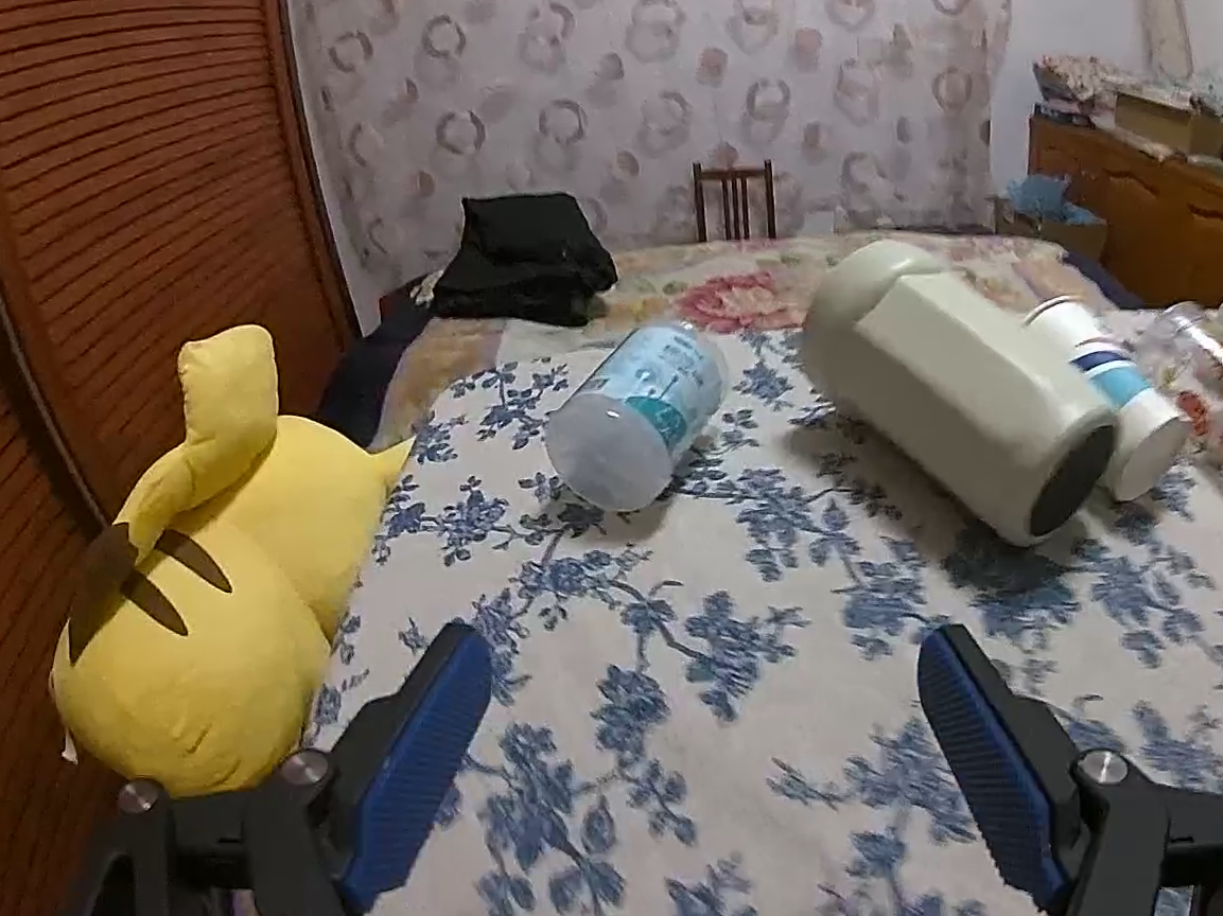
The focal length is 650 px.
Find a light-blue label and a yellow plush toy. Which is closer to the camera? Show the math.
Light-blue label: at (662, 374), depth ≈ 27.4 cm
Yellow plush toy: at (209, 604), depth ≈ 37.7 cm
Comparison: 27.4 < 37.7
Answer: light-blue label
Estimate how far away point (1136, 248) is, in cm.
152.8
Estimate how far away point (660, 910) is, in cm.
14.3
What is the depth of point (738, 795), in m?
0.172
